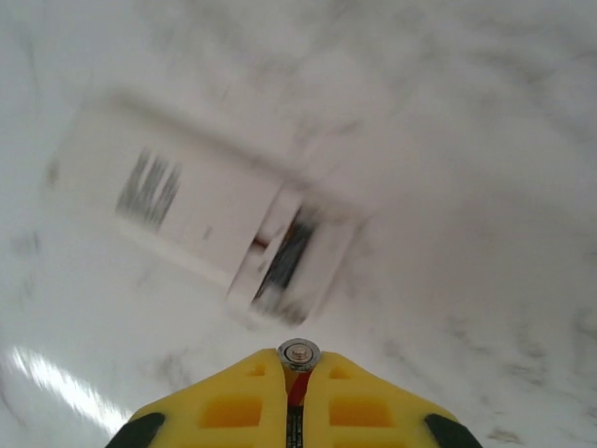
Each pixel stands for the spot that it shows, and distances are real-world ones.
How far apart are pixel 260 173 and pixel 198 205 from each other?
0.110ft

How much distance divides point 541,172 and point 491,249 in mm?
42

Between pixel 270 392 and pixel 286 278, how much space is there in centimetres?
8.6

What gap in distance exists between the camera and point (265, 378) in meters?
0.076

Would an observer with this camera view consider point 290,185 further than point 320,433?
Yes

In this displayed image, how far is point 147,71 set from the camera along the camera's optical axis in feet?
0.585

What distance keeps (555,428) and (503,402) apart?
0.023 meters

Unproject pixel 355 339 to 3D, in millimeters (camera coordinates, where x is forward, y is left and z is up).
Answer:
(165, -25, -50)

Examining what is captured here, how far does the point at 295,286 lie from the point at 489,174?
100 mm

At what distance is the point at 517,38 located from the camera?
0.585 ft

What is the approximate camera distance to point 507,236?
16.9 cm

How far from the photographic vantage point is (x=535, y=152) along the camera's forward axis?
0.567 feet

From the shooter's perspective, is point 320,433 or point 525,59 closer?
point 320,433

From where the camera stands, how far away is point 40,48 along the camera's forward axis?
18.0 centimetres

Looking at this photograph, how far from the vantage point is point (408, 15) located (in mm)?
180

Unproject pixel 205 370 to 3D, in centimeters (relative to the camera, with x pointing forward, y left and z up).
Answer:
(16.4, 4.0, -6.3)

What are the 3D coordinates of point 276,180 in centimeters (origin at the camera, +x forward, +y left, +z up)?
(17.2, 1.0, 1.9)

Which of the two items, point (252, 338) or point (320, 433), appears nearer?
point (320, 433)

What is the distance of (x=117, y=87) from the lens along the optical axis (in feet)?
0.583

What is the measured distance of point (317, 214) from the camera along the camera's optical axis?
6.70 inches
